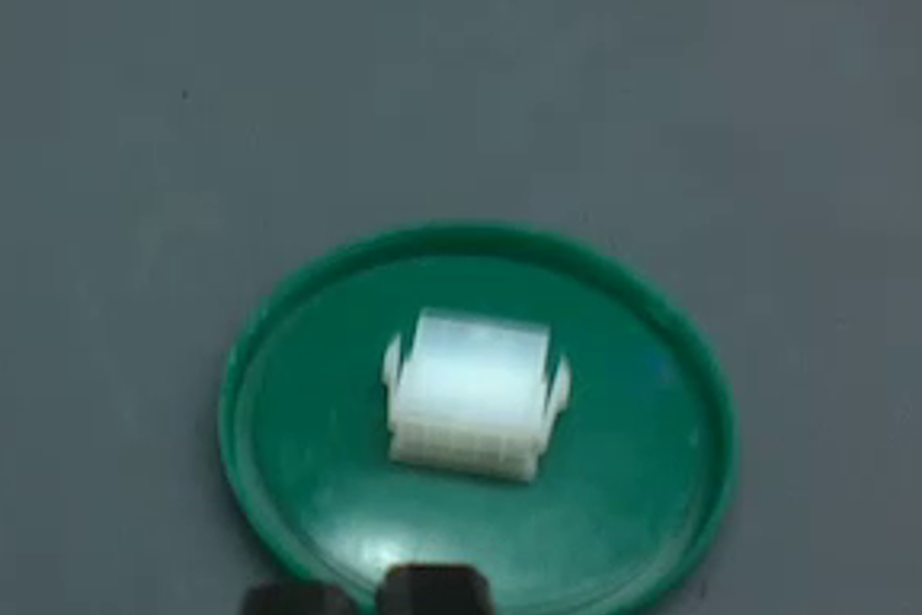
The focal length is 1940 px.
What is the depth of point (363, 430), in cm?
33.5
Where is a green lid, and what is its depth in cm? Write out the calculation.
Pixel: (638, 482)
Endpoints: (233, 351), (727, 499)
Size in the image = sqrt((727 - 233)^2 + (499 - 351)^2) = 516 px
Actual size ≈ 8.6 cm
Depth = focal length * actual size / size in the image = 1940 * 8.6 / 516 = 32.3 cm
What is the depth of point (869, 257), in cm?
36.0
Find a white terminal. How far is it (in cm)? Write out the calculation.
Pixel: (472, 395)
Endpoints: (384, 383), (565, 409)
Size in the image = sqrt((565 - 384)^2 + (409 - 383)^2) = 183 px
Actual size ≈ 3.0 cm
Depth = focal length * actual size / size in the image = 1940 * 3.0 / 183 = 31.8 cm
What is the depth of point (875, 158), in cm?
37.7
